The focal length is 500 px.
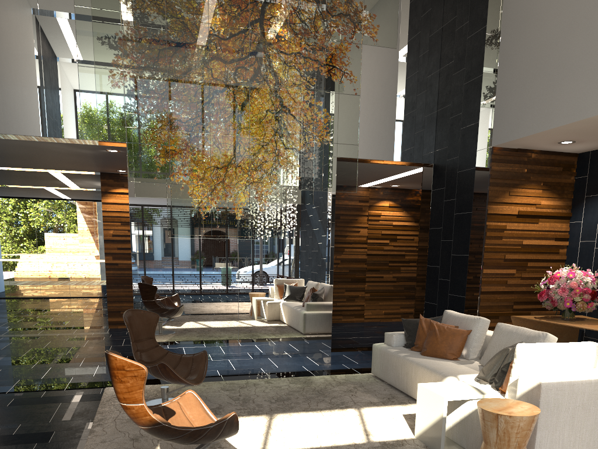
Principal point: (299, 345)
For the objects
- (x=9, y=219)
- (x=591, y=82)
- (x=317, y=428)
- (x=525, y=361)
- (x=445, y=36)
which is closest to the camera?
(x=525, y=361)

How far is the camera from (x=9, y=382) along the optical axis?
5.67 m

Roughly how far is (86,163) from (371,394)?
5.96 metres

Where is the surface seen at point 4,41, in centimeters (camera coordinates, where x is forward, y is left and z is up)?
(580, 338, 349)

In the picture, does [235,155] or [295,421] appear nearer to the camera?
[295,421]

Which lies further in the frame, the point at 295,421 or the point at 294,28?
the point at 294,28

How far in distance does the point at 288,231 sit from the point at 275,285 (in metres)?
0.78

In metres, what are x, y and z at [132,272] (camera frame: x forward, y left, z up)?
(6.63, 2.19, 0.97)

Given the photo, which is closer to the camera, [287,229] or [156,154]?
[156,154]

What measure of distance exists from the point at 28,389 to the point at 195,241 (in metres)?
2.77

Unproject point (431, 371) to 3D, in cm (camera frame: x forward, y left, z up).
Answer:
(482, -127, -25)

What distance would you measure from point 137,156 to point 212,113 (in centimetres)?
98

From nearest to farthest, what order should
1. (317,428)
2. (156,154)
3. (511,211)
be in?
(317,428) < (156,154) < (511,211)

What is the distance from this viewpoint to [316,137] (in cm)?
604

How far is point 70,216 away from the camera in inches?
571

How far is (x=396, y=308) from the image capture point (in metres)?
11.0

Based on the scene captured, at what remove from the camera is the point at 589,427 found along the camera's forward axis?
3.57m

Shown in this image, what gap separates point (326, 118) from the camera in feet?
19.8

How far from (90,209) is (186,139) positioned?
33.7 ft

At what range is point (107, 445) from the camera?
389 cm

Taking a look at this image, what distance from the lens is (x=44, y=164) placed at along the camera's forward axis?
26.8 ft

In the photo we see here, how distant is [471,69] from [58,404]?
252 inches

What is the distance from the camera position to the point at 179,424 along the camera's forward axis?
339 cm
